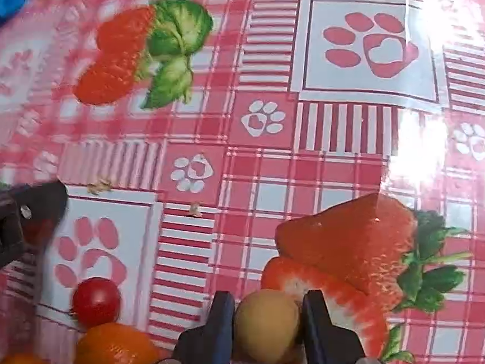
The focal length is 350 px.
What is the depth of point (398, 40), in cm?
14.9
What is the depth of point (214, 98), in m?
0.160
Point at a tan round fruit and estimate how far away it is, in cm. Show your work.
Location: (267, 320)
Opposite edges: (255, 360), (277, 290)
Size in pixels = sqrt((277 - 255)^2 + (360 - 290)^2) = 73 px
Physical size ≈ 2.5 cm
Distance from the camera = focal length * physical size / size in pixels = 350 * 2.5 / 73 = 12.0 cm
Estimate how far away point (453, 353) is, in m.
0.121
